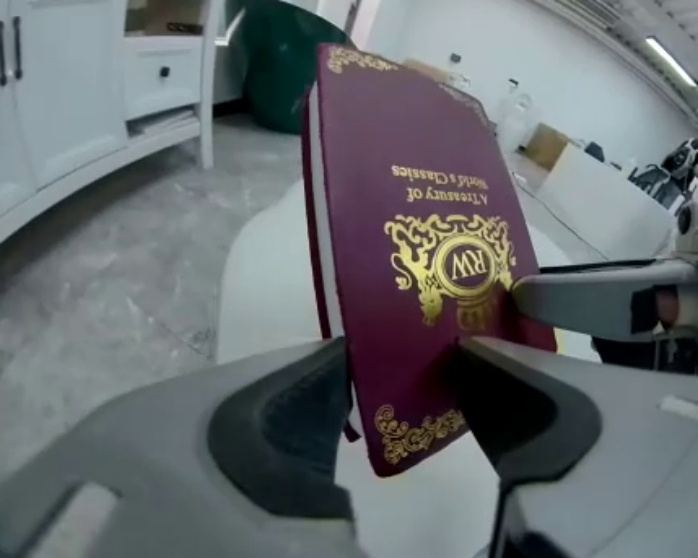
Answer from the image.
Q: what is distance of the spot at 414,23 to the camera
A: about 2.45 m
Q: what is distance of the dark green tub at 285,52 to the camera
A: about 0.82 m
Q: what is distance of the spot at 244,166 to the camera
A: about 0.96 m
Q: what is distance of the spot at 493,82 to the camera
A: about 2.62 m
